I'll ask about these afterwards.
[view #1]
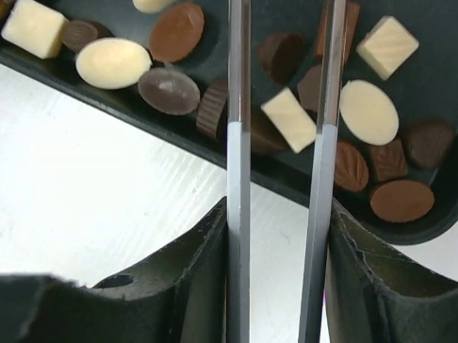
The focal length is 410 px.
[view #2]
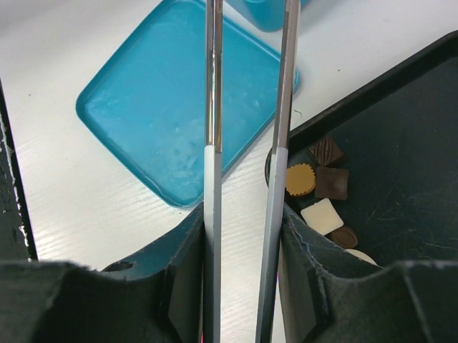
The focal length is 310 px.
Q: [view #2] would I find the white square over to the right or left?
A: Right.
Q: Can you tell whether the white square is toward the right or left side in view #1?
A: Left.
